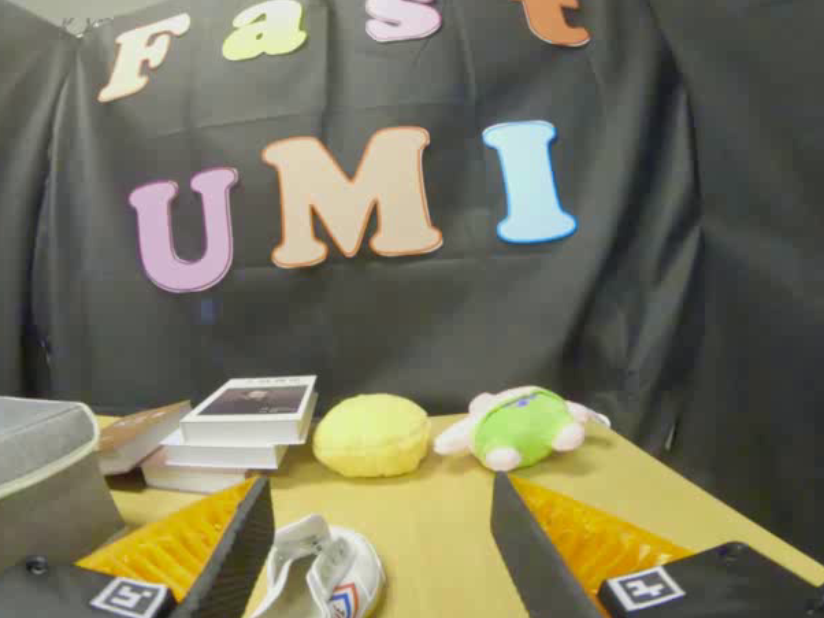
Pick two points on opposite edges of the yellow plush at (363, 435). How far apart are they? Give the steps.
Actual span ≈ 15.6 cm
Edge pixels: (315, 435), (429, 435)
Apparent span = 429 - 315 = 114 px
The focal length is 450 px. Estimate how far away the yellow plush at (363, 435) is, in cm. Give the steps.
Depth = focal length · actual span / apparent span = 450 · 15.6 / 114 = 61.6 cm
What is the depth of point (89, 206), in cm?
106.6
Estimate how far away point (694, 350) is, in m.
0.87
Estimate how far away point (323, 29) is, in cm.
101.3
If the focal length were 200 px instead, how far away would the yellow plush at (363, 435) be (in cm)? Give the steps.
Depth = focal length · actual span / apparent span = 200 · 15.6 / 114 = 27.4 cm
